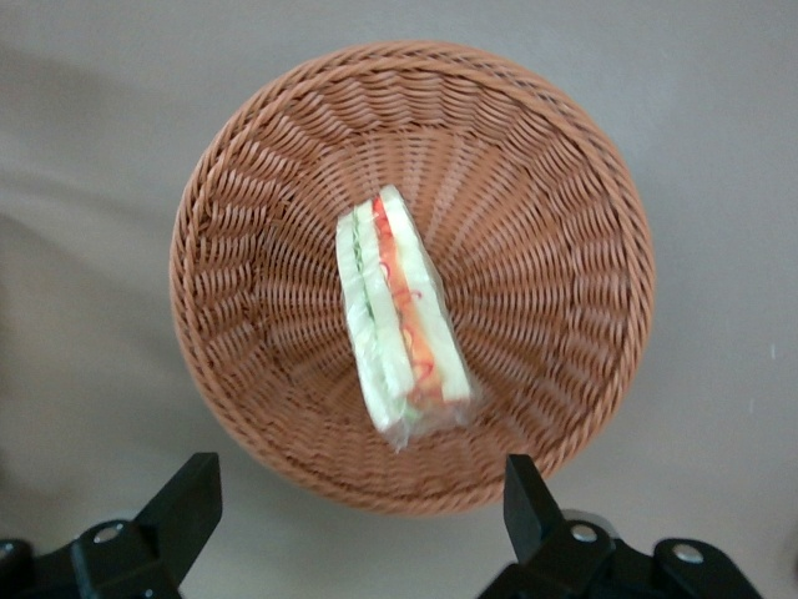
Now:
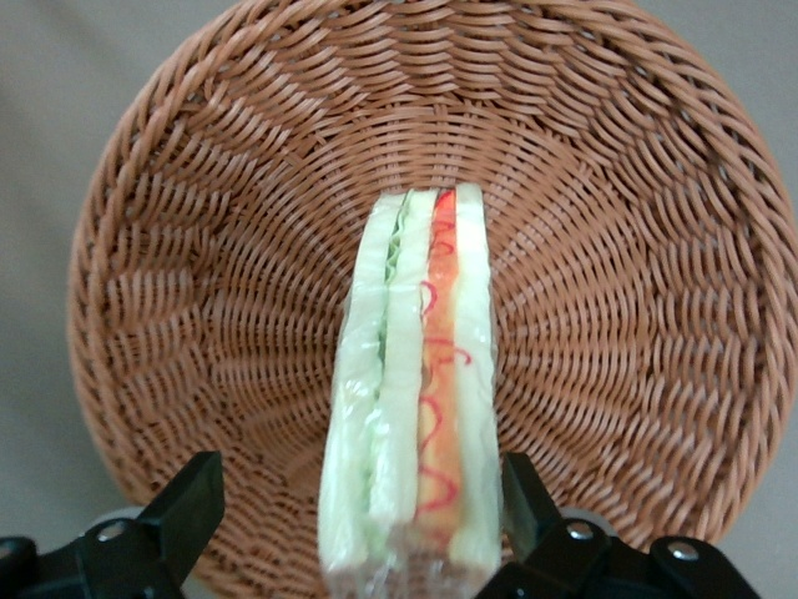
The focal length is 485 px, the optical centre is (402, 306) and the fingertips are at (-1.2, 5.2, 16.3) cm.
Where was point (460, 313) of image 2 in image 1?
[406, 271]
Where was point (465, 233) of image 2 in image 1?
[394, 221]
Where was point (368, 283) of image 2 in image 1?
[349, 278]
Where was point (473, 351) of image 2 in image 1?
[420, 289]
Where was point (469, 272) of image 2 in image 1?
[403, 244]
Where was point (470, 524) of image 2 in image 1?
[447, 379]
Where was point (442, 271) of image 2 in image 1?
[386, 251]
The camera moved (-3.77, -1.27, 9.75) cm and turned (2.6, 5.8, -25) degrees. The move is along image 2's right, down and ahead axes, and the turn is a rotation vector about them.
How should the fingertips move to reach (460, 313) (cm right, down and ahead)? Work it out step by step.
In image 1: (406, 271)
Lens distortion: small
Without the rotation = (406, 271) rotated by (-2.6, -5.8, 25) degrees = (368, 287)
Parallax in x = 368 - 460 = -92 px
Pixels from centre = 368 - 402 = -34 px
Depth = (focal length * move right - pixels from centre * move ahead) / parallax = (485 * (-3.77) - (-34) * 9.75) / (-92) = (-1828.45 - (-331.5)) / (-92) = -1496.95 / (-92) = 16.3 cm
Right of the camera = (x - centre x) * depth / focal length = (460 - 402) * 16.3 / 485 = 1.9 cm
Down from the camera = (y - centre y) * depth / focal length = (313 - 306) * 16.3 / 485 = 0.2 cm
From the fingertips = (right, down, depth) - fingertips = (1.9, 0.2, 16.3) - (-1.2, 5.2, 16.3) = (3.1, -5.0, 0.0) cm
Between the fingers? no
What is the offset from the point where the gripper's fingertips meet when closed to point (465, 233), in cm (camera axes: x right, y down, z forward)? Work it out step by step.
In image 1: (394, 221)
Lens distortion: small
Without the rotation = (394, 221) rotated by (-2.6, -5.8, 25) degrees = (378, 237)
Parallax in x = 378 - 465 = -87 px
Pixels from centre = 378 - 402 = -24 px
Depth = (focal length * move right - pixels from centre * move ahead) / parallax = (485 * (-3.77) - (-24) * 9.75) / (-87) = (-1828.45 - (-234)) / (-87) = -1594.45 / (-87) = 18.3 cm
Right of the camera = (x - centre x) * depth / focal length = (465 - 402) * 18.3 / 485 = 2.4 cm
Down from the camera = (y - centre y) * depth / focal length = (233 - 306) * 18.3 / 485 = -2.8 cm
From the fingertips = (right, down, depth) - fingertips = (2.4, -2.8, 18.3) - (-1.2, 5.2, 16.3) = (3.6, -8.0, 2.0) cm
Between the fingers? no
